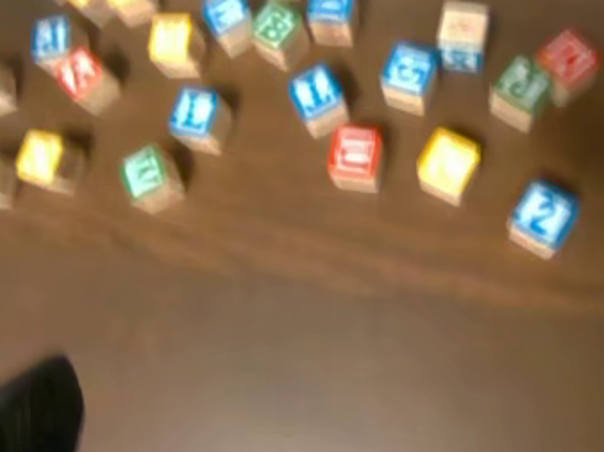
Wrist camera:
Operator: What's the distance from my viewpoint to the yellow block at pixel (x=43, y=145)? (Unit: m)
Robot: 0.420 metres.
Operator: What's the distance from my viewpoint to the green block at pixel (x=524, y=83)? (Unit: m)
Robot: 0.380 metres.
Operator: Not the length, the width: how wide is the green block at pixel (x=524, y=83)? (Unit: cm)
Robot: 3.4 centimetres.
